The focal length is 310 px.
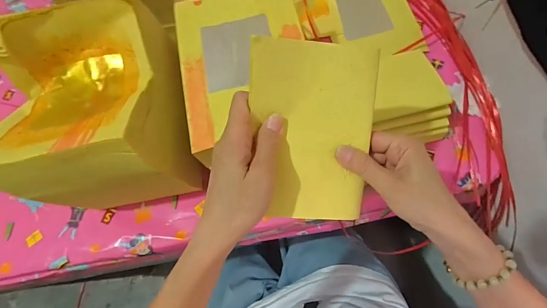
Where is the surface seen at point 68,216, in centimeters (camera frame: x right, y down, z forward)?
(-29.9, 9.3, 50.9)

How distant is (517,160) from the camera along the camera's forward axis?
427 millimetres

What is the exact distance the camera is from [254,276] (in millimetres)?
643

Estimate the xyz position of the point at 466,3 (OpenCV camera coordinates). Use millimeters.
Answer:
(330, -257, 493)

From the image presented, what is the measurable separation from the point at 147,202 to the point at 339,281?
13.80 inches

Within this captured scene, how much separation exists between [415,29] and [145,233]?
0.555 metres

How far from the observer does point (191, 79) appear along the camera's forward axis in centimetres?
39.0

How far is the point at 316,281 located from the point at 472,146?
35.5 centimetres

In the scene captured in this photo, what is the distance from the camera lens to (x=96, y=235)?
1.618 feet

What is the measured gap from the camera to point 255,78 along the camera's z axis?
26.5 centimetres

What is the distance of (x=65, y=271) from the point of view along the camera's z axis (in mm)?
509

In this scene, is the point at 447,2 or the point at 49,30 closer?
the point at 49,30

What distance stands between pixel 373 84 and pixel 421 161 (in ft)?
0.265

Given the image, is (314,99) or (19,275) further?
(19,275)

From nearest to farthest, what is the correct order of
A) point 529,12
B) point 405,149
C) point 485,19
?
point 405,149, point 529,12, point 485,19

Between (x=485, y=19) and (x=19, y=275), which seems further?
(x=19, y=275)

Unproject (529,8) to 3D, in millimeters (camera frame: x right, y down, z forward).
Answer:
(318, -180, 349)

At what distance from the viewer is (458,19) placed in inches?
20.29

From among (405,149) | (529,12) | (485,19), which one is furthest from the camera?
(485,19)

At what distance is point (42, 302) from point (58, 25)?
1229mm

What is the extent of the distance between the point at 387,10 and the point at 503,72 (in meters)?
0.233

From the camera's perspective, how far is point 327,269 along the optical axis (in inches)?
22.81

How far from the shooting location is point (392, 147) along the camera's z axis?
0.919ft
